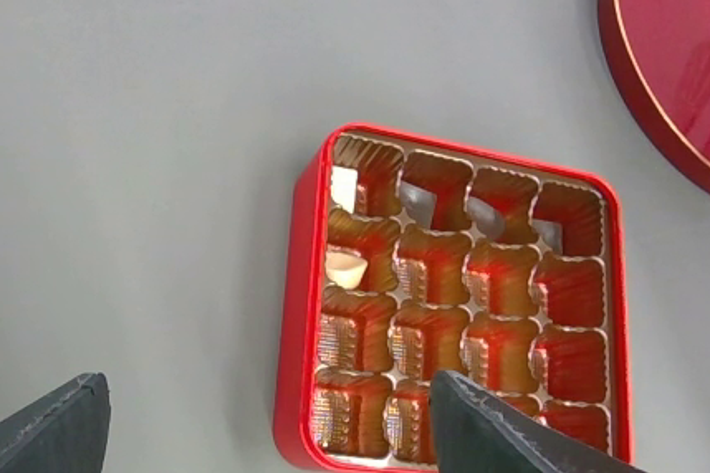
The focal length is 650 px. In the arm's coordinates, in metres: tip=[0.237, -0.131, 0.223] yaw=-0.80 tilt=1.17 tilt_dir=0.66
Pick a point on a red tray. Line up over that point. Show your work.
Red tray: at (498, 291)
Spot straight below the gripper: (176, 447)
Error right in the picture ~ 0.192 m
Error up in the picture ~ 0.095 m
Picture right, in the arm's axes = (cos(yaw), sin(yaw)) = (cos(-0.80), sin(-0.80)) = (0.697, -0.717)
Picture up, in the arm's axes = (-sin(yaw), cos(yaw)) = (0.717, 0.697)
Move = error right * picture right + error up * picture up = 0.192 * (0.697, -0.717) + 0.095 * (0.717, 0.697) = (0.202, -0.071) m
New position = tip + move = (0.237, -0.131) + (0.202, -0.071) = (0.439, -0.202) m
Length of the move = sqrt(0.202**2 + (-0.071)**2) = 0.214 m
Already lined up (within 0.02 m)? 0.214 >= 0.02, so no
